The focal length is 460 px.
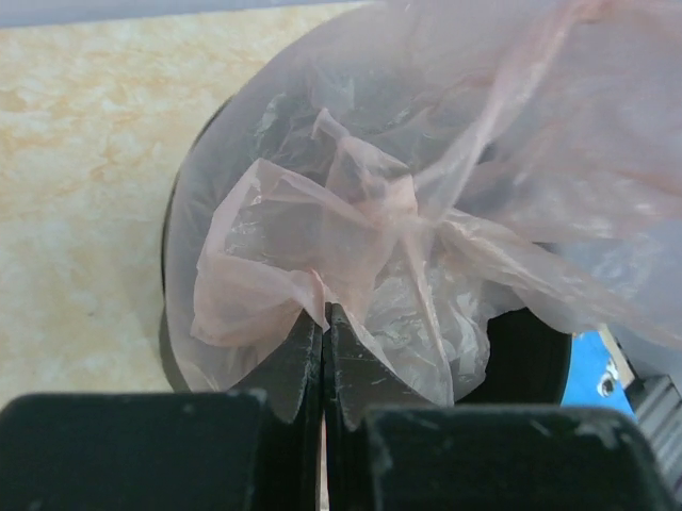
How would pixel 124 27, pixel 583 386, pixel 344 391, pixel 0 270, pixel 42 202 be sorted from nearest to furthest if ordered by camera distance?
1. pixel 344 391
2. pixel 0 270
3. pixel 42 202
4. pixel 124 27
5. pixel 583 386

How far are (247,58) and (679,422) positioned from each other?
2.745 feet

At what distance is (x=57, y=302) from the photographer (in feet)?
1.294

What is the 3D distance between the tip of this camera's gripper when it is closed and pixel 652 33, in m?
0.151

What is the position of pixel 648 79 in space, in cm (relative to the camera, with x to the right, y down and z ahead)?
(11.1, -6.4, 16.8)

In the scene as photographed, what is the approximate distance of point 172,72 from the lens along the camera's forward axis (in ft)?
1.695

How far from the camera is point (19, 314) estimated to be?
379 millimetres

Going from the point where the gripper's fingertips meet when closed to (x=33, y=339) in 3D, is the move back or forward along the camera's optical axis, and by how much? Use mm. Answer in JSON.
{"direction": "forward", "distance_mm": 229}

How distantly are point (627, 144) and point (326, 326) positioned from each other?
0.138m

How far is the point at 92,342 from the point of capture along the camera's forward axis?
39.8 centimetres

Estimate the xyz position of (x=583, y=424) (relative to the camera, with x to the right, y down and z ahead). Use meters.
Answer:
(0.017, 0.012, 0.033)

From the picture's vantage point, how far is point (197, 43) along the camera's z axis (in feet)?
1.789

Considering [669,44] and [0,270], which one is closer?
[669,44]

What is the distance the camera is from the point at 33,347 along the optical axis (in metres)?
0.376

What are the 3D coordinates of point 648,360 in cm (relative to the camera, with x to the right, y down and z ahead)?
(50.5, 17.3, 76.9)

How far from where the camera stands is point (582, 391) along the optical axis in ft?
2.108

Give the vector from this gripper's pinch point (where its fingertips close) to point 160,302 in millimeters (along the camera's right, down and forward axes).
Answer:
(-168, 26, 286)

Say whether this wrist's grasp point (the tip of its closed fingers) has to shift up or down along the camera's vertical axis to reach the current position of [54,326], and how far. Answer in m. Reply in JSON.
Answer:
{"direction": "down", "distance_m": 0.042}

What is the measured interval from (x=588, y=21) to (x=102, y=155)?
1.431 feet

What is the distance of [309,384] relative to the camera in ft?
0.271

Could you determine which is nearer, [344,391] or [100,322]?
[344,391]

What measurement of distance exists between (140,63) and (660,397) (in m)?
0.873

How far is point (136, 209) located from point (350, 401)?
1.431 ft

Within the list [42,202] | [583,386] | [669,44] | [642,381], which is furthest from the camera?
[642,381]

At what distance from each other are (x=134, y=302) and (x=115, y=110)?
20.8cm

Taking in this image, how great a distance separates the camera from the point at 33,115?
433 millimetres
